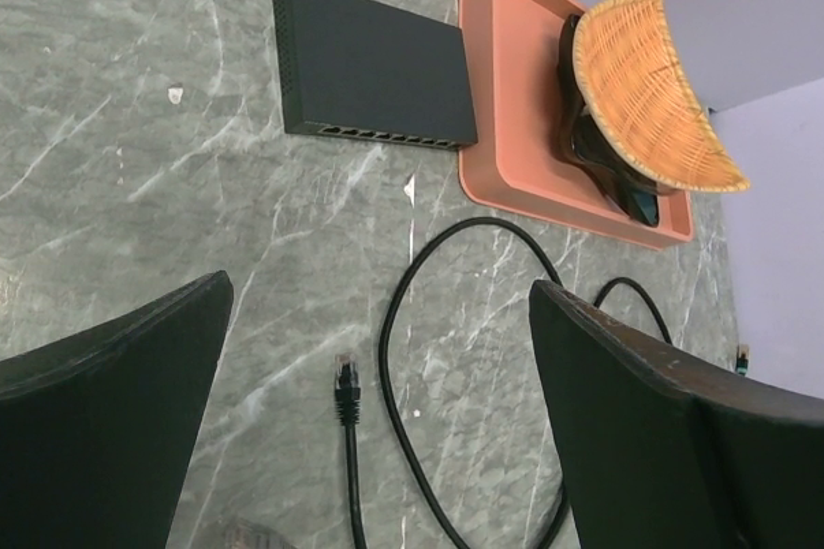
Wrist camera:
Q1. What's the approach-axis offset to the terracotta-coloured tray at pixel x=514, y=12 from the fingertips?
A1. 15.9in or so.

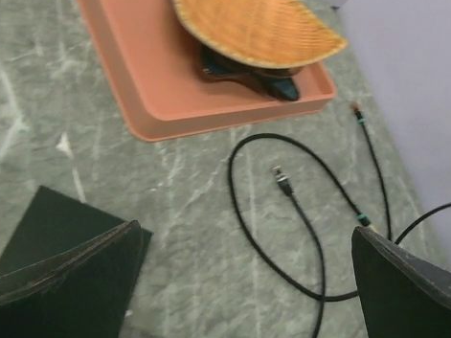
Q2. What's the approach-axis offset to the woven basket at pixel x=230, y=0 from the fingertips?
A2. 16.3in or so.

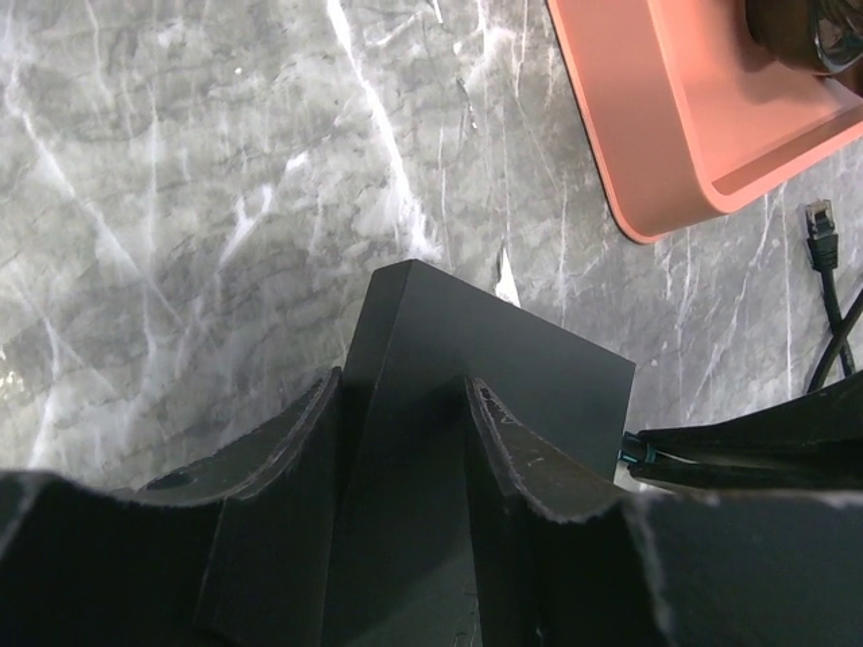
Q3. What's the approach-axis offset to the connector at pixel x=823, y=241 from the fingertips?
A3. 6.5in or so.

